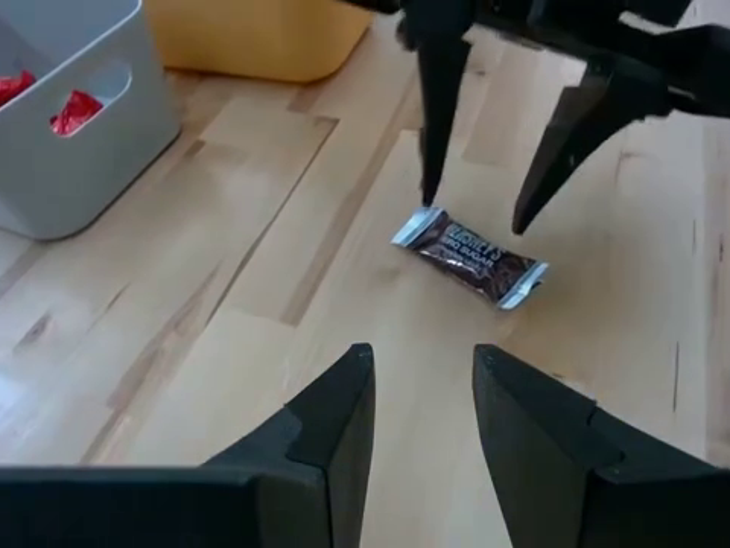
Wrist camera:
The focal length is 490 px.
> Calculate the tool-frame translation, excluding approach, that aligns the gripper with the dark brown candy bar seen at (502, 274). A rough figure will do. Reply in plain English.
The alignment correction needed for the dark brown candy bar seen at (502, 274) in the end effector's frame is 48 mm right and 24 mm down.
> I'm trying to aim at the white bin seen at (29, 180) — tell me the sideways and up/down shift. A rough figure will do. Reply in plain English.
189 mm left and 18 mm up in the gripper frame.
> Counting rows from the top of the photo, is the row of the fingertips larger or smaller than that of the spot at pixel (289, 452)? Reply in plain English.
The row number is smaller for the fingertips.
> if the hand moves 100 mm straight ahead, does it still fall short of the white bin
yes
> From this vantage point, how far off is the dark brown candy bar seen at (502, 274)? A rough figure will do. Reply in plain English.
I'd estimate 238 mm.
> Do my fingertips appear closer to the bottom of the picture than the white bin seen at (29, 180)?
Yes.
